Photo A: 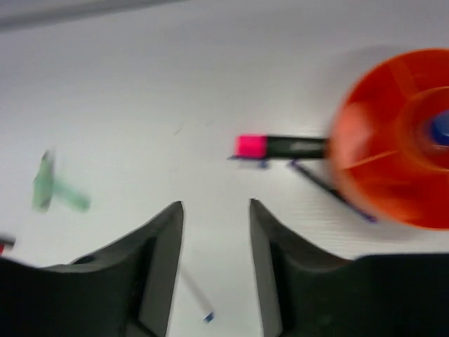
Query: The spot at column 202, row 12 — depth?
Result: Depth: 38.1 centimeters.
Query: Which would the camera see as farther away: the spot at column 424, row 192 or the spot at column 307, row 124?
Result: The spot at column 307, row 124, I'd say.
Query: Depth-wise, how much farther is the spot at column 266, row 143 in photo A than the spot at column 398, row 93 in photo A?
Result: I'd say 6.4 centimeters.
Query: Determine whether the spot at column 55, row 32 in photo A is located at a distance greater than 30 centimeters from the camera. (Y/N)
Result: Y
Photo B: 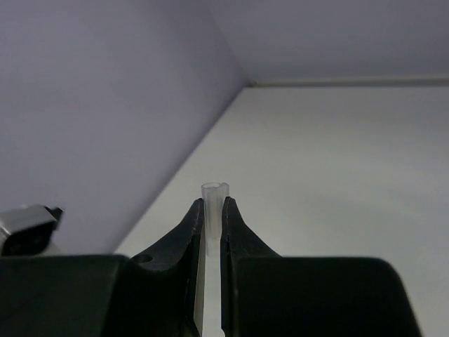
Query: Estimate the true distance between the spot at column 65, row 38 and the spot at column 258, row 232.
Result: The distance is about 53.8 centimeters.
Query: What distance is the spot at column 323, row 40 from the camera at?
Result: Depth: 58.8 centimeters.
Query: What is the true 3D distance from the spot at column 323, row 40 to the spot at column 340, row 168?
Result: Close to 29.4 centimeters.
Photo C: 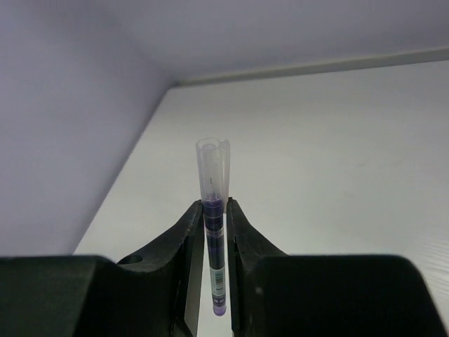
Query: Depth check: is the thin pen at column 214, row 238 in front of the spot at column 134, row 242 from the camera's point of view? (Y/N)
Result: Y
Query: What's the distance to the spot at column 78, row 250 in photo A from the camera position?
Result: Roughly 38.0 centimeters from the viewpoint.
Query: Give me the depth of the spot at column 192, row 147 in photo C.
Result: Approximately 66.5 centimeters.
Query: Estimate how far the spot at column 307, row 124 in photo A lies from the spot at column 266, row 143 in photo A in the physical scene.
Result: Close to 5.5 centimeters.
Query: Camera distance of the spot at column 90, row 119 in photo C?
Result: About 74.1 centimeters.
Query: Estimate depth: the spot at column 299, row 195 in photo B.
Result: I'd estimate 49.3 centimeters.
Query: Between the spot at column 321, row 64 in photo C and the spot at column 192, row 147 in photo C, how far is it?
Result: 33.5 centimeters
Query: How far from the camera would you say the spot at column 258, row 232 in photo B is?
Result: I'd estimate 49.1 centimeters.
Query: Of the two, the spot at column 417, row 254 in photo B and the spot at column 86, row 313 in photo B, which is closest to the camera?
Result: The spot at column 86, row 313 in photo B is the nearer one.
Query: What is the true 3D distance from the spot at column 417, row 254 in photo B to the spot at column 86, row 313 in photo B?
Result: approx 41.0 centimeters
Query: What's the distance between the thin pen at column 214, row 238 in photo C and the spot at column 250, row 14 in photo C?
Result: The distance is about 55.2 centimeters.
